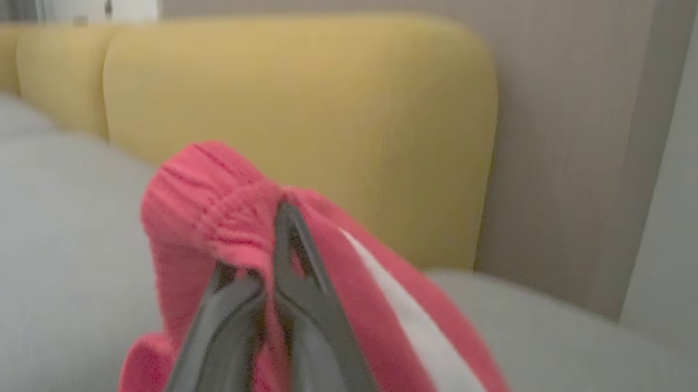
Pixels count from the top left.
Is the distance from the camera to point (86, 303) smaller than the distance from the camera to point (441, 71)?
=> yes
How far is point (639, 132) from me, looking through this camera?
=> Looks like 79.3 centimetres.
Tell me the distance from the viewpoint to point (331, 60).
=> Approximately 70.6 centimetres.
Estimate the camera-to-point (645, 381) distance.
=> Roughly 45.3 centimetres from the viewpoint.
